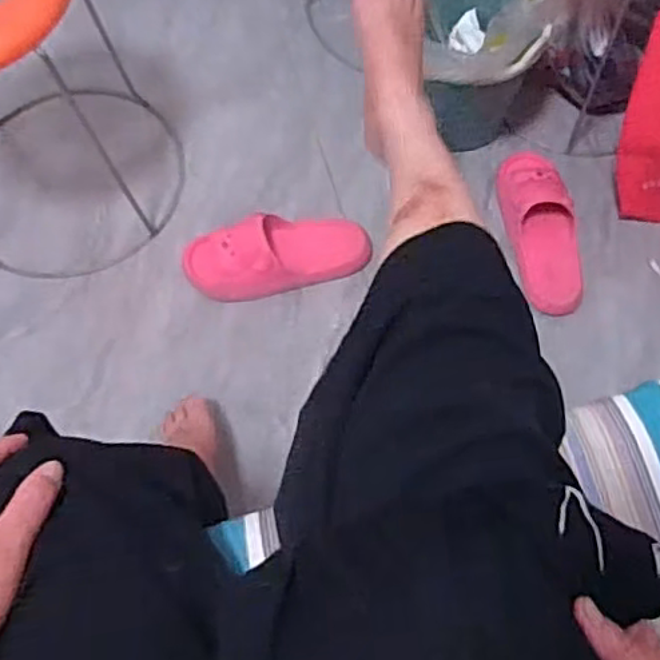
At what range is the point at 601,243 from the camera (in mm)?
1153

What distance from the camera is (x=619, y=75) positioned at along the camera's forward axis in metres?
1.158

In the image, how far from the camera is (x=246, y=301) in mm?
1140

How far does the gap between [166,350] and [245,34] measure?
2.040ft

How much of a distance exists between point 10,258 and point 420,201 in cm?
77.9

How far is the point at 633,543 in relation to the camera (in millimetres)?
406

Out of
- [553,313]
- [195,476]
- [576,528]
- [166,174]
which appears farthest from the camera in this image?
[166,174]

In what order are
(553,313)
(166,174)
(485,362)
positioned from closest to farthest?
(485,362) → (553,313) → (166,174)

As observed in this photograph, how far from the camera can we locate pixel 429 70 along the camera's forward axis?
963 mm

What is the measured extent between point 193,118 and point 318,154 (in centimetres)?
22.5

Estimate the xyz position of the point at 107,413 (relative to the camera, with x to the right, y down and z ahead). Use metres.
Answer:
(-0.301, 0.109, 1.113)

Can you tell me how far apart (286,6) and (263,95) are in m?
0.218

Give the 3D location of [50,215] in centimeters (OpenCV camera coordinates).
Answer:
(-42.8, -18.4, 122.4)

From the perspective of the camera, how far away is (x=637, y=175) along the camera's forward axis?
1101 mm

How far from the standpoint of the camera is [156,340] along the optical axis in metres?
1.144

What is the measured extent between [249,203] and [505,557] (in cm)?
94.2

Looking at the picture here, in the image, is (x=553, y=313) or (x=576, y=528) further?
(x=553, y=313)

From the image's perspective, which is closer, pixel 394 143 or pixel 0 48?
pixel 394 143

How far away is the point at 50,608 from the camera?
46.3 centimetres

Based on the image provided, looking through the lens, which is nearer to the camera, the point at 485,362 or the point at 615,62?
the point at 485,362

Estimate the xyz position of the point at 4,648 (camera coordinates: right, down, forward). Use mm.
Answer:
(-168, 165, 446)

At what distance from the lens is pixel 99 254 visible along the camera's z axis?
1.197m

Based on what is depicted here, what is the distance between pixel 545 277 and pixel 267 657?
2.687 ft
